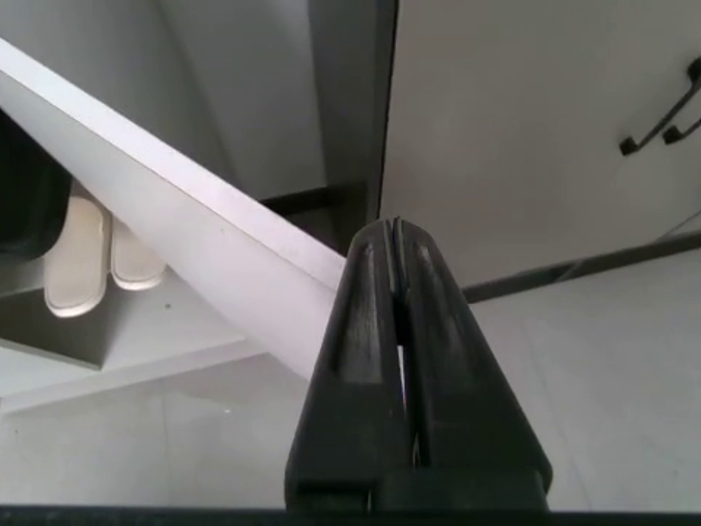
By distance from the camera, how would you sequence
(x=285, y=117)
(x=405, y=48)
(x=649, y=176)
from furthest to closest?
(x=285, y=117) → (x=649, y=176) → (x=405, y=48)

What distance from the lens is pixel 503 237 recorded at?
647 millimetres

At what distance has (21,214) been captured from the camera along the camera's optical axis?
1.289 ft

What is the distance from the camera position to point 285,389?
981 mm

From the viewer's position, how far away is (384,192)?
1.435 ft

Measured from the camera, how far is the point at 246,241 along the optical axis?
6.64 inches

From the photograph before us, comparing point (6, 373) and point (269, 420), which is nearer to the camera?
point (6, 373)

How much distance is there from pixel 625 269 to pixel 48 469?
1.27 metres

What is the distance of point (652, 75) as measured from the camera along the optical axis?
374 mm

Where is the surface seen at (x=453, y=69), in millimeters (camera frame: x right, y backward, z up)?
(67, -312, 127)

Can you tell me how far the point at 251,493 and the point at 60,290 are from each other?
0.54m

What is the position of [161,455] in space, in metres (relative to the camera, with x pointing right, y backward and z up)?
(-0.373, -0.945, -0.378)

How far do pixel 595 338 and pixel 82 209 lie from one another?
0.97 meters

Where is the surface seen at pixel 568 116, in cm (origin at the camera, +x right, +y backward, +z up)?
(18.5, -40.1, 12.5)

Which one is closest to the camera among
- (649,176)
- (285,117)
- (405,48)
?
(405,48)

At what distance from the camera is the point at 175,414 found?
967mm

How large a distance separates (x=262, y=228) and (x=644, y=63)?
0.35 metres

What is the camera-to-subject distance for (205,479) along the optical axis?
931 millimetres

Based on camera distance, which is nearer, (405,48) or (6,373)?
(405,48)

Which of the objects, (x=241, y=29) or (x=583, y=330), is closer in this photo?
(x=241, y=29)

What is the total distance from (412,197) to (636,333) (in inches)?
31.42

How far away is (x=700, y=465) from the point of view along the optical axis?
0.93 m

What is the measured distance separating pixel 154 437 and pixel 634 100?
972 millimetres
